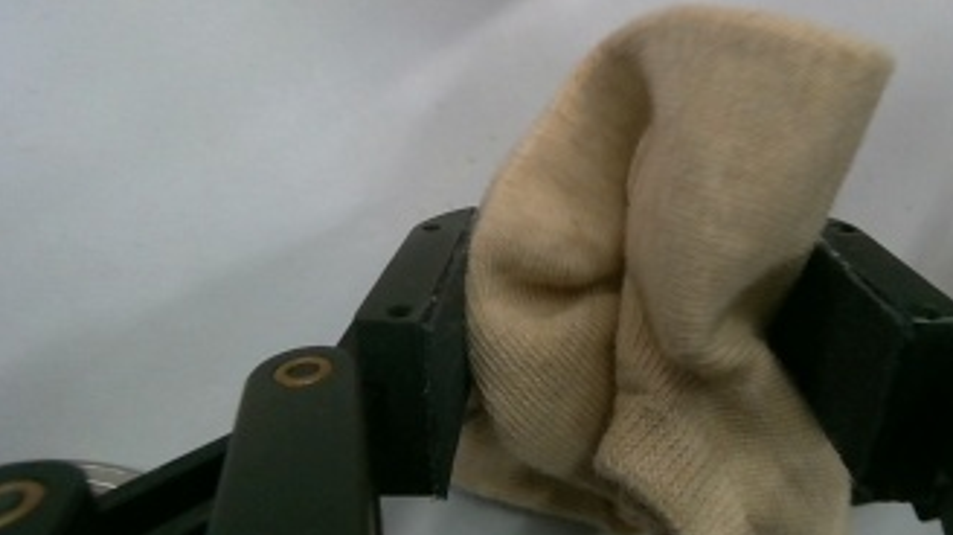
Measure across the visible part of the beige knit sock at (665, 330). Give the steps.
True size ~ 6.4 cm
Edges: (648, 531), (693, 7)
Size in the image = sqrt((693 - 648)**2 + (531 - 7)**2) = 526 px
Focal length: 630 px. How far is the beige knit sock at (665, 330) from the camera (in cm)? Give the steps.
Depth = focal length * true size / size in the image = 630 * 6.4 / 526 = 7.7 cm
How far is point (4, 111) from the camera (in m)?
0.09
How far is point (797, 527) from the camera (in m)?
0.08
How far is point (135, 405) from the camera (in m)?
0.09
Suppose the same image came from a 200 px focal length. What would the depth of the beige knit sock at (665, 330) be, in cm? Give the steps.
Depth = focal length * true size / size in the image = 200 * 6.4 / 526 = 2.4 cm
